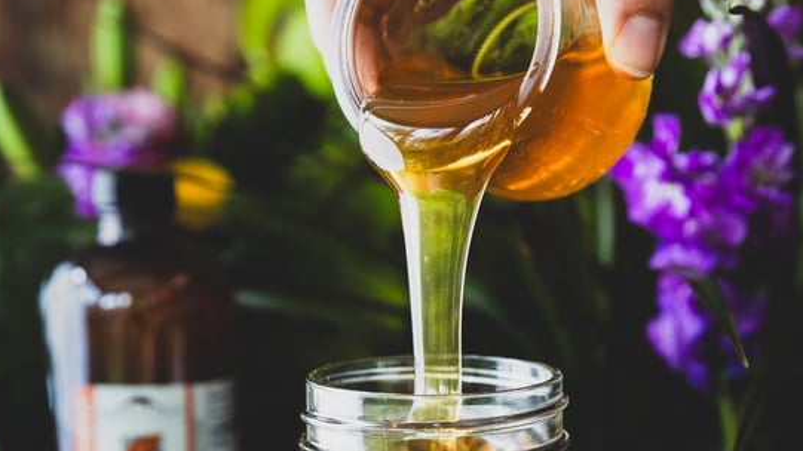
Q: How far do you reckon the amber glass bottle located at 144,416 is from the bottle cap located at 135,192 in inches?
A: 3.0 in.
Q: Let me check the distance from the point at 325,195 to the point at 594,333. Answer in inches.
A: 6.3 in.
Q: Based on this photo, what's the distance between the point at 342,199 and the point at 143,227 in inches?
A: 6.2 in.
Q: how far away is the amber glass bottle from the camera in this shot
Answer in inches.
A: 27.8 in.
